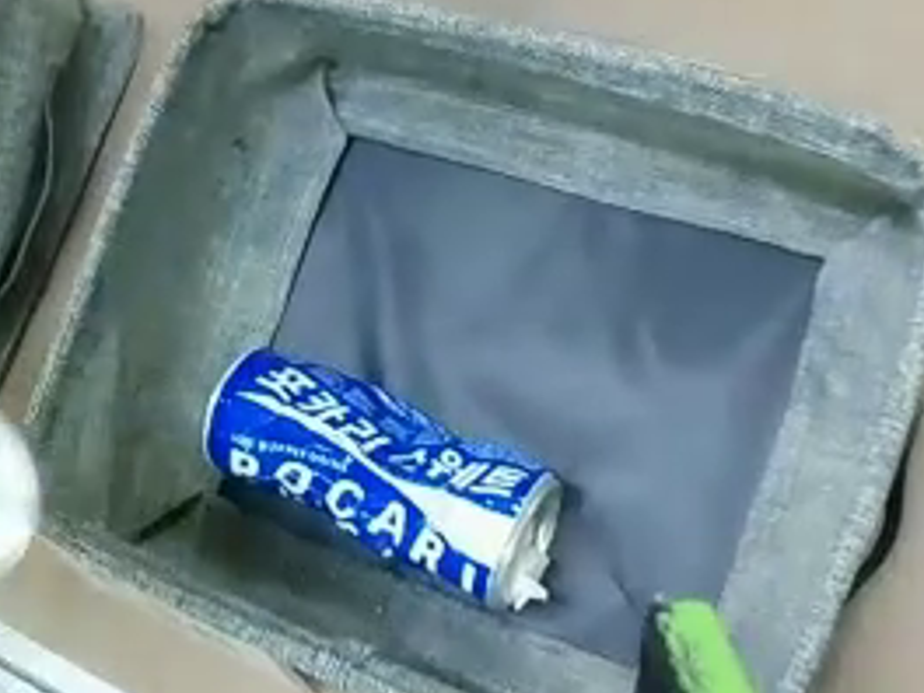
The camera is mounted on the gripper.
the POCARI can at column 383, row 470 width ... 5 cm.
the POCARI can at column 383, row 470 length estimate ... 14 cm.
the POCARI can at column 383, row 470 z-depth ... 44 cm.
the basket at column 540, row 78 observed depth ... 43 cm.
